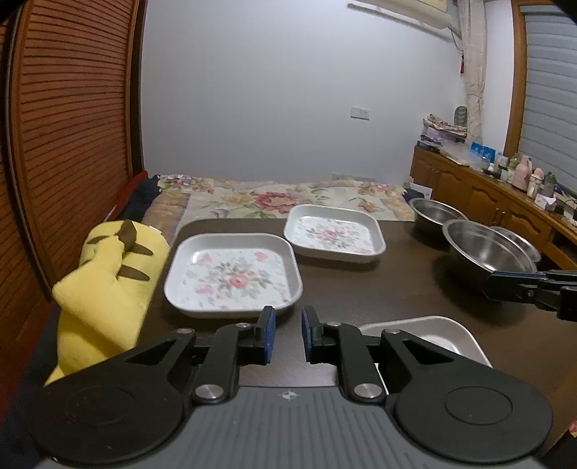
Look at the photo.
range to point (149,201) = 1010 millimeters.
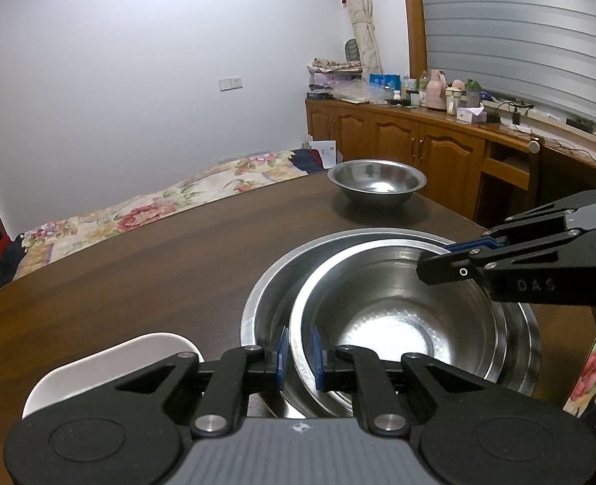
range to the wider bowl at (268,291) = 177 millimeters.
